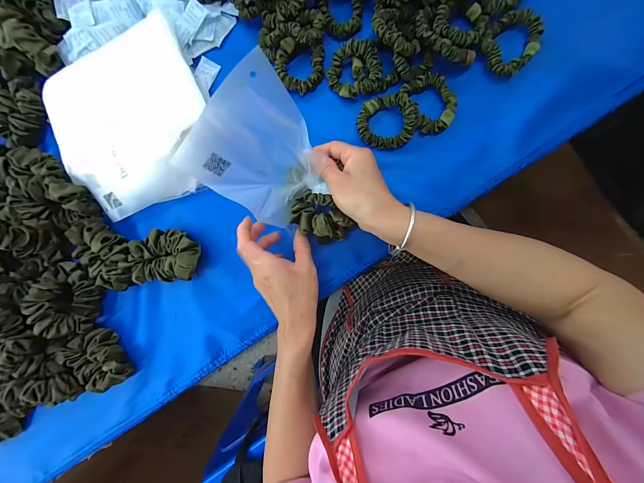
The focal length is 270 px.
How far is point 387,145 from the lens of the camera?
1.102ft

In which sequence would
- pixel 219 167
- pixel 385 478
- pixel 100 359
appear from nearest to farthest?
1. pixel 385 478
2. pixel 219 167
3. pixel 100 359

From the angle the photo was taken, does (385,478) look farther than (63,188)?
No

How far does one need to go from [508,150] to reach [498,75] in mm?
86

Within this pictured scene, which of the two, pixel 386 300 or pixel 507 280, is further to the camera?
pixel 386 300

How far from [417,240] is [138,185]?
36.5cm

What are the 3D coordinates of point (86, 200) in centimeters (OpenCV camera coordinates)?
(-33.5, -5.8, 39.0)

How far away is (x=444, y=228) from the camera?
272mm

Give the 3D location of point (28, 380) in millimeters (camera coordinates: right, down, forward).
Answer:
(-415, 197, 388)

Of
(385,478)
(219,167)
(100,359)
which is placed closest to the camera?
(385,478)

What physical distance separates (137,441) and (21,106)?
113.3 cm

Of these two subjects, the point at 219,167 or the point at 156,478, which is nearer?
the point at 219,167

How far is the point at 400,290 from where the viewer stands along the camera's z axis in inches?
15.75

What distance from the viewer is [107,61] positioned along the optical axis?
35.7 centimetres

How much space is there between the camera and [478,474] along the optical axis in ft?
0.60

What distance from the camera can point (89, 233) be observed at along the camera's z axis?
0.38m

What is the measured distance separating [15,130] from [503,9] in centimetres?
66.6

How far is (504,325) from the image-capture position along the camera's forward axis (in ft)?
0.94

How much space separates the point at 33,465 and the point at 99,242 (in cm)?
42.9

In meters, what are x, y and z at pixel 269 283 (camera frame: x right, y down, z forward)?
(-0.057, 0.046, 0.298)

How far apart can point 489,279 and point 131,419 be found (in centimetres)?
54.5

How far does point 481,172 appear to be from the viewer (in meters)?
0.33

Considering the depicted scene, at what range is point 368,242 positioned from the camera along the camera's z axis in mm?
353
